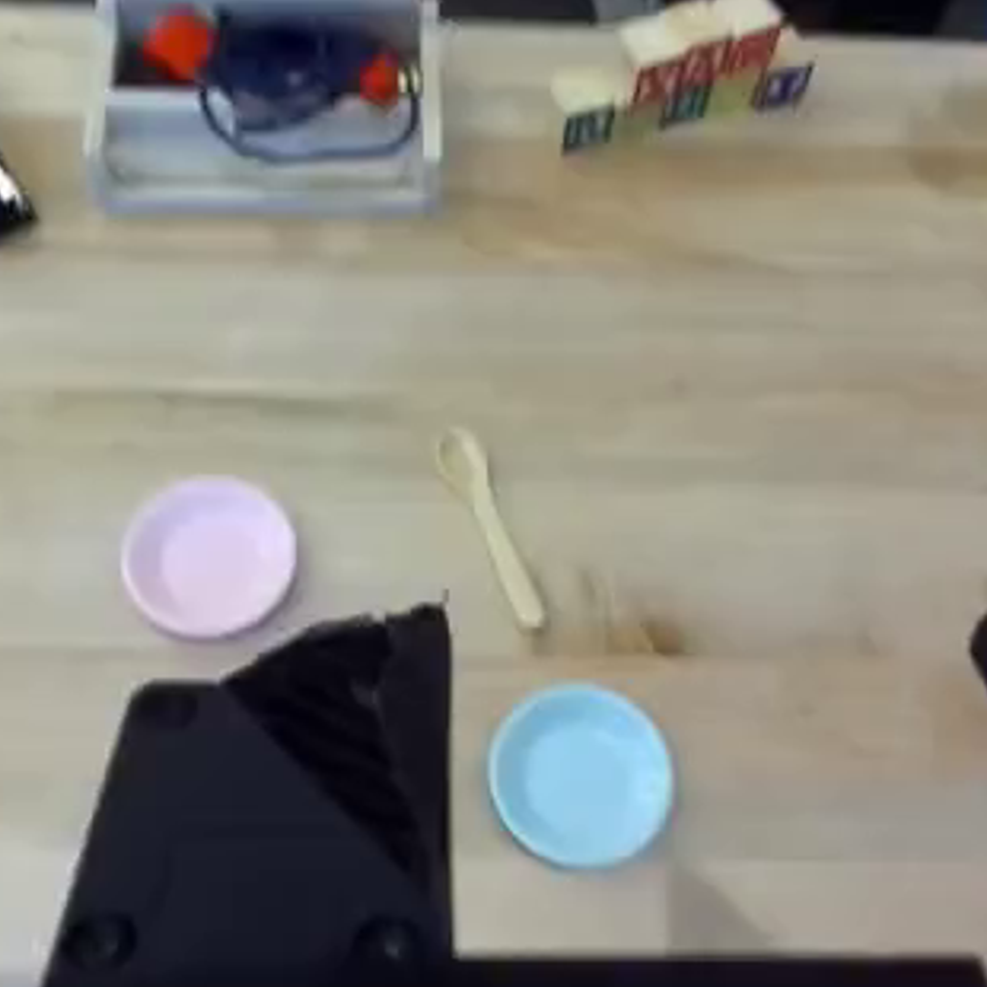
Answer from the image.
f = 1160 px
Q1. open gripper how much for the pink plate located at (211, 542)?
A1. Around 78 millimetres.

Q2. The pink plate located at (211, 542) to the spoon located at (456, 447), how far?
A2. Around 129 millimetres.

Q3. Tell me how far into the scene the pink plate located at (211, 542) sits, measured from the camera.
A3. Around 544 millimetres.

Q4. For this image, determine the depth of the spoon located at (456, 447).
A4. Around 576 millimetres.

